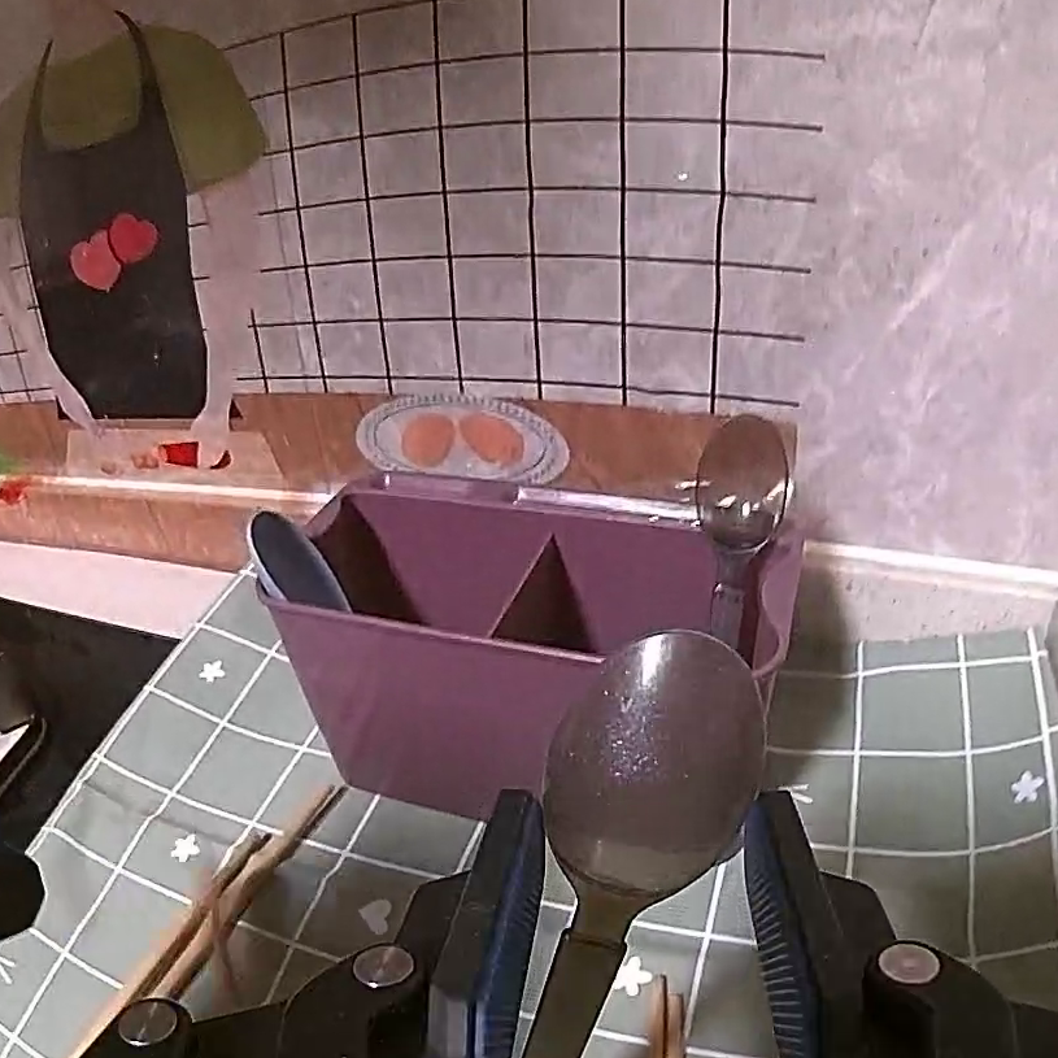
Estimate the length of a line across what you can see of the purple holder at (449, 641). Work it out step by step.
Actual span ≈ 13.3 cm
Opposite edges: (444, 810), (507, 486)
Apparent span = √((507 - 444)² + (810 - 486)²) = 330 px
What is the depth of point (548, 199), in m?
0.30
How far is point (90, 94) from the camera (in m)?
0.29
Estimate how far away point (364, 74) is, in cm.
28.0
